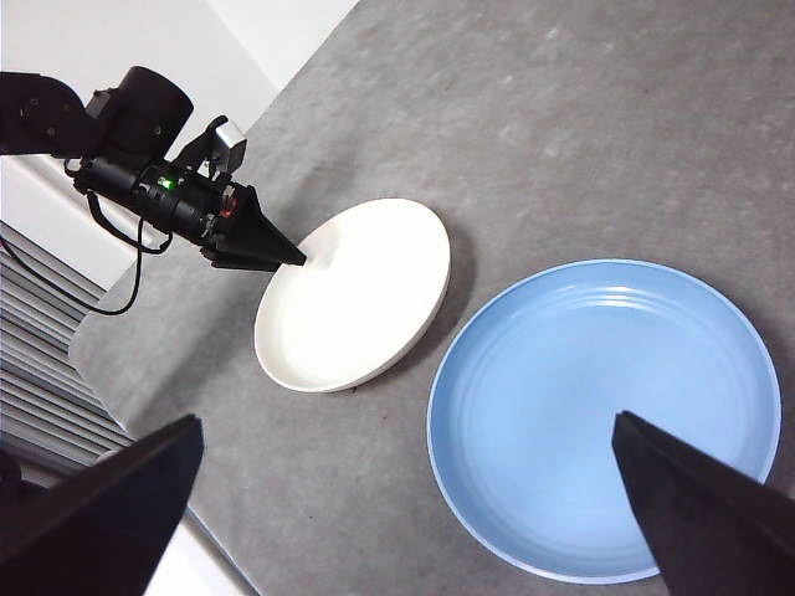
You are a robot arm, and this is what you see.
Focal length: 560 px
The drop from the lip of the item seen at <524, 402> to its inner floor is 1.9 centimetres.
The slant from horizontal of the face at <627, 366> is 4 degrees.
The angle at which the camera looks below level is 44 degrees.
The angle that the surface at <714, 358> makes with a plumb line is 69 degrees.
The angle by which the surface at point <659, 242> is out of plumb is 90 degrees.
